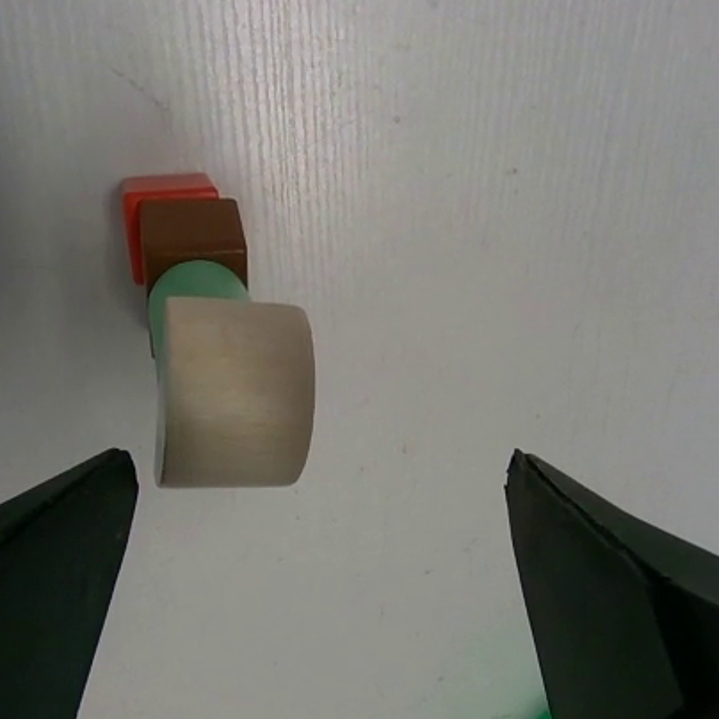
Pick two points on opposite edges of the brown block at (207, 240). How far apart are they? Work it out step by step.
Actual size ≈ 2.9 cm
Endpoints: (143, 246), (244, 238)
Size in the image = √((244 - 143)² + (246 - 238)²) = 101 px
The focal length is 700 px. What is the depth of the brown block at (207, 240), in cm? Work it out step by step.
Depth = focal length · actual size / size in the image = 700 · 2.9 / 101 = 20.1 cm
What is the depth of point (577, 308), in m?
0.313
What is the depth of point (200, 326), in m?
0.138
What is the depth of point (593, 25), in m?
0.261
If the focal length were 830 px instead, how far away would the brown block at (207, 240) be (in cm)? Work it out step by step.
Depth = focal length · actual size / size in the image = 830 · 2.9 / 101 = 23.8 cm
